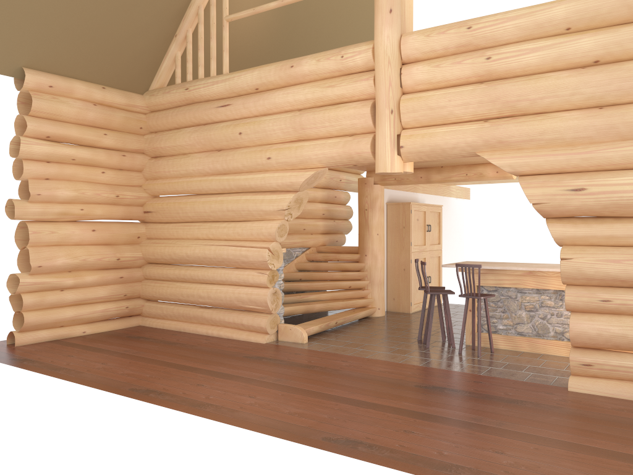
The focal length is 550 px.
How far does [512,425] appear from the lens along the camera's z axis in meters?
5.09

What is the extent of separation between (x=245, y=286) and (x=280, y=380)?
276cm

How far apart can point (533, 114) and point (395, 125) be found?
1.75 metres

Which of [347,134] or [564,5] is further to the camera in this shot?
[347,134]

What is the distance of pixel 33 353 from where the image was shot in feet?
26.6

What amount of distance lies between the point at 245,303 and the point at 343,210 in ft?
15.2

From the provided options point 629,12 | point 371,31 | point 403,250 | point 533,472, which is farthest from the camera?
point 371,31

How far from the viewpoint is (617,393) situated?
19.4 feet

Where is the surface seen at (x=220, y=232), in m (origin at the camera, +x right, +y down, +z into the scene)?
(-1.66, -0.09, 9.45)

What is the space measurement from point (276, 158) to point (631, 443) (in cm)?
597

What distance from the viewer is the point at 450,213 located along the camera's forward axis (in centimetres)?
1542

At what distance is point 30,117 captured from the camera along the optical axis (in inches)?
341

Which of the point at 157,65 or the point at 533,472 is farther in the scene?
the point at 157,65

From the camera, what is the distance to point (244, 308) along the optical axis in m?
9.11

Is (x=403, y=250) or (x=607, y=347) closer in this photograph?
(x=607, y=347)

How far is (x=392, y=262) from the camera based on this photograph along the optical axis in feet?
39.7

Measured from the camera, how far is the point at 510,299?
27.2ft

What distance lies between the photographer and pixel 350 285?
11287 millimetres

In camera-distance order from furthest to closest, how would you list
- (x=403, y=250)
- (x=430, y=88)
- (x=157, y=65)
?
(x=403, y=250)
(x=157, y=65)
(x=430, y=88)

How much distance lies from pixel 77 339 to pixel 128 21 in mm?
5408

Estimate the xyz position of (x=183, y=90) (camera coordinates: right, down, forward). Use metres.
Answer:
(-2.39, -2.63, 9.82)

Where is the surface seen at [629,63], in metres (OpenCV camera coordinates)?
(3.39, -1.89, 5.94)

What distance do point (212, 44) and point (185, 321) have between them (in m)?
4.95
